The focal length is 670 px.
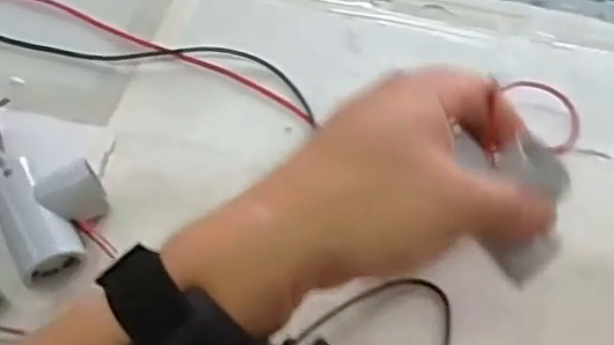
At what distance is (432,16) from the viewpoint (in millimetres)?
510

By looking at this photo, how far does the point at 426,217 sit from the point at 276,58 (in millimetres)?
267

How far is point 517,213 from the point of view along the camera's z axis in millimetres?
287

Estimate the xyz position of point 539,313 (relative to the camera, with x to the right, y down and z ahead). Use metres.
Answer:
(0.137, 0.082, 0.389)

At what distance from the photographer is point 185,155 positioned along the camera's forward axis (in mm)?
463

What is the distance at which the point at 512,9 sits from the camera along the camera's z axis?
506 mm

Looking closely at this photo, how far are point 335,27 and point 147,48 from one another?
0.137m

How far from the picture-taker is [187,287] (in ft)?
0.843

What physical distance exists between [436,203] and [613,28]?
323 mm

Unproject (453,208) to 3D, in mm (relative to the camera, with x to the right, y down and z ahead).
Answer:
(58, 14, 263)

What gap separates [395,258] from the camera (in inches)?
10.45

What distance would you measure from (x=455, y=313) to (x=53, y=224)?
0.773ft

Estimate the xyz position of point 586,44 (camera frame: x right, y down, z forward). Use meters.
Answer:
(0.216, -0.098, 0.486)

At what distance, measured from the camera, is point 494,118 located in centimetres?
31.6

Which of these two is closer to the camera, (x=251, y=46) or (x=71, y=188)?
(x=71, y=188)

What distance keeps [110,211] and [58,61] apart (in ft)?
0.423

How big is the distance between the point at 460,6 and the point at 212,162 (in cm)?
22.6

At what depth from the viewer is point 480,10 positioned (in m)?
0.508

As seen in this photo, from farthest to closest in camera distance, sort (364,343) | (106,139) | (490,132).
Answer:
(106,139) → (364,343) → (490,132)

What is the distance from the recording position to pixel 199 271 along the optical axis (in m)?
0.255

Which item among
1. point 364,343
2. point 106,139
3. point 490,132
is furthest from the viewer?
point 106,139

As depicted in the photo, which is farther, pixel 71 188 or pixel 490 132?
pixel 71 188
